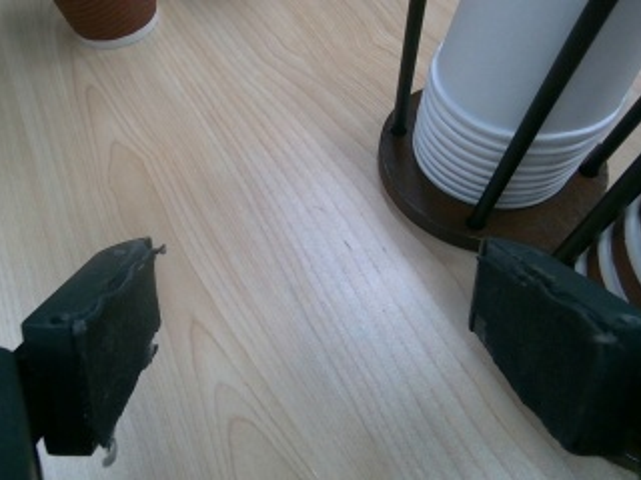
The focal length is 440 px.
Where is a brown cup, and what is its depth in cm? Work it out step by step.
Pixel: (111, 23)
Edge pixels: (69, 23), (153, 23)
Span in the image = 153 - 69 = 84 px
Actual span ≈ 5.7 cm
Depth = focal length * actual span / span in the image = 440 * 5.7 / 84 = 29.9 cm
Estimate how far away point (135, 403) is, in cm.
18.0
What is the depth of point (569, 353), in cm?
6.7
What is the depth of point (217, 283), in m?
0.205
